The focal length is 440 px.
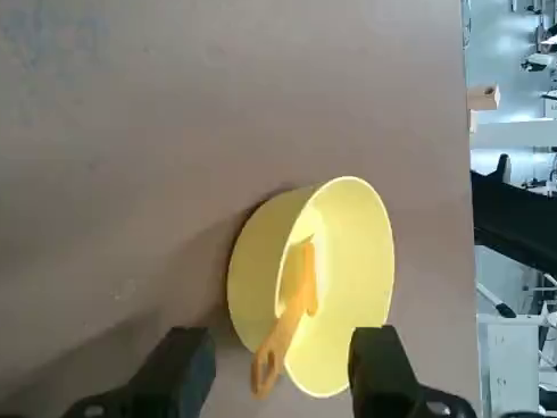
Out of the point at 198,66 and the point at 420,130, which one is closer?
the point at 198,66

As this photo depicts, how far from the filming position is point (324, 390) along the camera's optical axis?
0.755 feet

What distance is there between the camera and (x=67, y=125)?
169 mm

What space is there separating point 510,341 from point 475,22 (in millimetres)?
2100

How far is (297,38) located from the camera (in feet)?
0.88

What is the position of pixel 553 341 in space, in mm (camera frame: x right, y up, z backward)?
(1838, -889, -2793)

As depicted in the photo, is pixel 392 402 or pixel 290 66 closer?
pixel 392 402

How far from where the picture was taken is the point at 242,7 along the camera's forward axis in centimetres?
23.3

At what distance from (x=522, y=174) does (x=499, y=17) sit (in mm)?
1493

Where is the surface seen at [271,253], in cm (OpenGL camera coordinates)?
(-0.3, -2.1, -20.6)

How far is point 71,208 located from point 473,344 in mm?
596

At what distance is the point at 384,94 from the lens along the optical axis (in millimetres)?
360

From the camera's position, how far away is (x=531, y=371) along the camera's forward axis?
226.8 cm

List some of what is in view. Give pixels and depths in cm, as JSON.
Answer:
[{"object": "bowl", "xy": [350, 224], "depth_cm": 28.0}]

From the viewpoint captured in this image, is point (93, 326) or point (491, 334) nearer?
point (93, 326)

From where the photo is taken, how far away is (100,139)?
0.18 metres

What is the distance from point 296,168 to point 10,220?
0.16 meters

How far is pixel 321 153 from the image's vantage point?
0.966 feet
